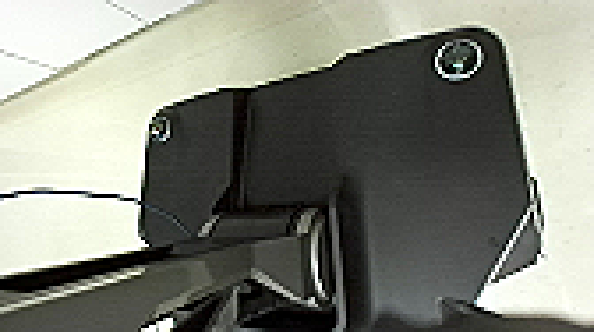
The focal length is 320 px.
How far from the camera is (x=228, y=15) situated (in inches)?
36.39

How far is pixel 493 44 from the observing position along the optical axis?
0.395 meters

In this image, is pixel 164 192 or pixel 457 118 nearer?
pixel 457 118

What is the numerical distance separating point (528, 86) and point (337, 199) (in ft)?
1.524

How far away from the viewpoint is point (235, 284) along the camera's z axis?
11.75 inches

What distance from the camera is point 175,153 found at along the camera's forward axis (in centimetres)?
62.2

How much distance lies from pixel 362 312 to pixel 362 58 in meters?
0.348

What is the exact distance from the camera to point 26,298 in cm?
17.0

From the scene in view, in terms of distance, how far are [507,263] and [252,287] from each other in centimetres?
29.4

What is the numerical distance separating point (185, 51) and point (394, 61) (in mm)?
753

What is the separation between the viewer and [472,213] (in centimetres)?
38.0

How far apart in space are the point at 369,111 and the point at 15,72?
1.291 meters

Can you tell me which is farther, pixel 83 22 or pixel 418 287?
pixel 83 22

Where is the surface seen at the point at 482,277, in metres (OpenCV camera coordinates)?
(0.213, 0.130, 0.362)

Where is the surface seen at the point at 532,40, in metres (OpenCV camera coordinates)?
(0.453, -0.238, 0.609)

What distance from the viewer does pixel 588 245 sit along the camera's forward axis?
0.539m

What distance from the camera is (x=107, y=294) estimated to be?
187 millimetres

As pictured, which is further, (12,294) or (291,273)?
(291,273)

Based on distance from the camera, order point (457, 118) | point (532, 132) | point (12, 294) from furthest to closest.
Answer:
point (532, 132)
point (457, 118)
point (12, 294)

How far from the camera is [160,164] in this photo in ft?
2.081

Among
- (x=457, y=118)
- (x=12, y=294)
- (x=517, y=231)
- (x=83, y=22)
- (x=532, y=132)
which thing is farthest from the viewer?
(x=83, y=22)

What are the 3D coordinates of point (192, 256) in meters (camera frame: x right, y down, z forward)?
(-0.086, 0.076, 0.264)

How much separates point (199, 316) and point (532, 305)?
25.11 inches
